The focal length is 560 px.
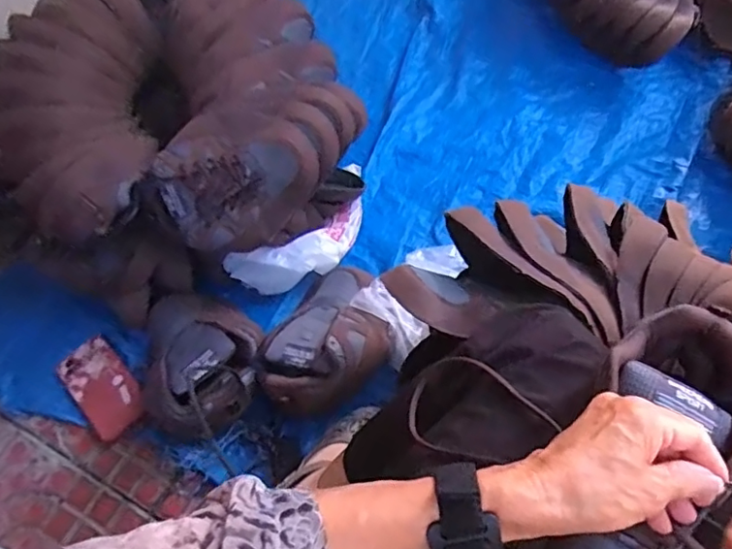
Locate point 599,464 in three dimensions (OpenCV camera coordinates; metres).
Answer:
(0.120, 0.097, 0.277)

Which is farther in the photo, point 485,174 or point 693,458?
point 485,174

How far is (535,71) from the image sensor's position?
1104 mm

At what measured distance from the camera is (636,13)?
37.52 inches

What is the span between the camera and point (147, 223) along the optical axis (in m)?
0.833

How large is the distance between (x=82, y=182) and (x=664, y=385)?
0.828 meters

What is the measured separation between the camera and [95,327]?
94.0 cm

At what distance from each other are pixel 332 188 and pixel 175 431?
1.521 ft

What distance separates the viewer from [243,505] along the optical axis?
278 millimetres

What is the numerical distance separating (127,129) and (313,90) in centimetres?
31.7

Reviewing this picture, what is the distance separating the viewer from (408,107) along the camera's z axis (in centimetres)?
108.6

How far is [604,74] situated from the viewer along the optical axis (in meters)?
1.082

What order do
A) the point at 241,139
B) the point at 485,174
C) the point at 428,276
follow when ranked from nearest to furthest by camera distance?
1. the point at 428,276
2. the point at 241,139
3. the point at 485,174

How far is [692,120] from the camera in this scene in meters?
0.978

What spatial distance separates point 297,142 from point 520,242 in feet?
1.130

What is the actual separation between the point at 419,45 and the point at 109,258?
73.4 cm

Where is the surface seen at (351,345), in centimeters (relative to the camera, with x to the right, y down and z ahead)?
(-1.7, 9.3, 74.2)

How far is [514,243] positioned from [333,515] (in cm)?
35.8

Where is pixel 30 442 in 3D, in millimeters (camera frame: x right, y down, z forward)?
(-519, 263, 944)

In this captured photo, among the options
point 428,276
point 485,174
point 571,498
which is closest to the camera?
point 571,498

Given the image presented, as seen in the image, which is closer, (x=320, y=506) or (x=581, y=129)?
(x=320, y=506)

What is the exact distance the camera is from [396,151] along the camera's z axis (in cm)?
103.4

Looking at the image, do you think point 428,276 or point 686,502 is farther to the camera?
point 428,276
